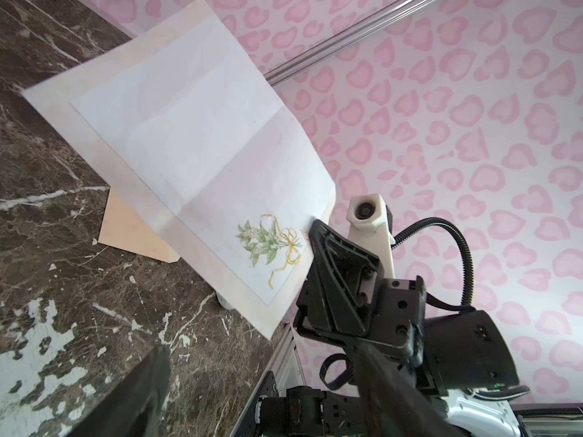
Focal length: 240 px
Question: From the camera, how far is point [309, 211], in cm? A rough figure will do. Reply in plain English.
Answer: Measured from the camera, point [309, 211] is 18 centimetres away.

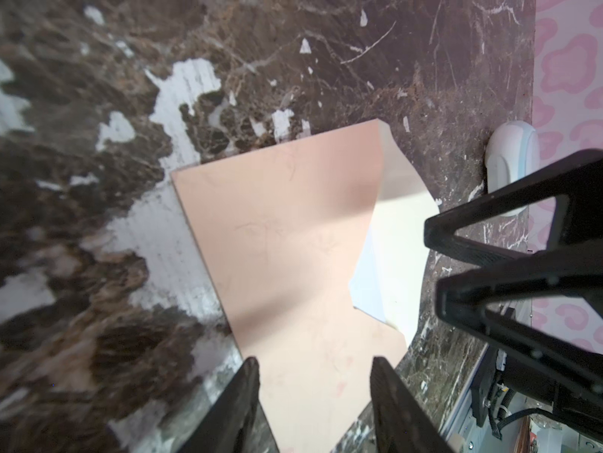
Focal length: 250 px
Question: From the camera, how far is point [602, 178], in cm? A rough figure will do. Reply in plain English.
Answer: Measured from the camera, point [602, 178] is 10 centimetres away.

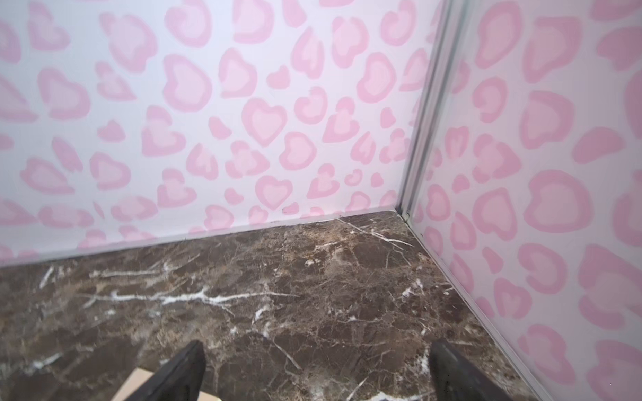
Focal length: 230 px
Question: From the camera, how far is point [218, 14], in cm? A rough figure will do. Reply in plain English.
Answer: Measured from the camera, point [218, 14] is 31 centimetres away.

